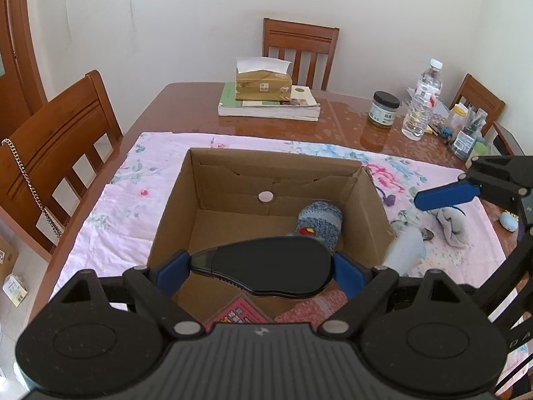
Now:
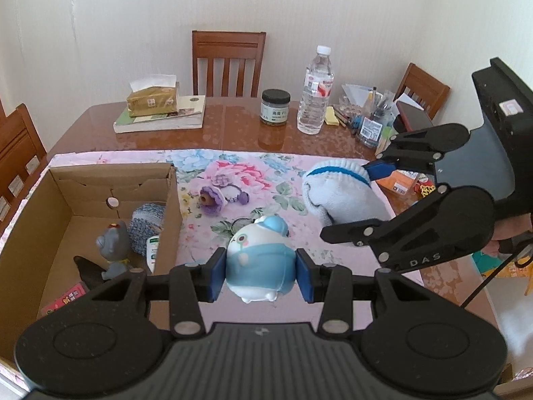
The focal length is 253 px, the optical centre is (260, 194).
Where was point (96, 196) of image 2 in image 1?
[247, 188]
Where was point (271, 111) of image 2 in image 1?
[383, 114]
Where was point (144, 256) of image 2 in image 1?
hidden
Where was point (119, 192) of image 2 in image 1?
[282, 186]
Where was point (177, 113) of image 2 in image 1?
[290, 102]
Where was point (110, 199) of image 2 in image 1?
[263, 193]
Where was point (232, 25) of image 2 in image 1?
[305, 18]
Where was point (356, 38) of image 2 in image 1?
[420, 44]
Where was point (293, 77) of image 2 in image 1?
[358, 75]
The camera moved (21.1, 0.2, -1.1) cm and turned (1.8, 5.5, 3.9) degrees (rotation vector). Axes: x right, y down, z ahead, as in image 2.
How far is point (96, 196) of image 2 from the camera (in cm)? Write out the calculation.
In image 1: (247, 188)
Lens distortion: too large to triangulate
Estimated depth ≈ 33.6 cm
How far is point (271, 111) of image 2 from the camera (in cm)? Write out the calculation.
In image 1: (383, 114)
Lens distortion: too large to triangulate
Estimated depth ≈ 59.8 cm
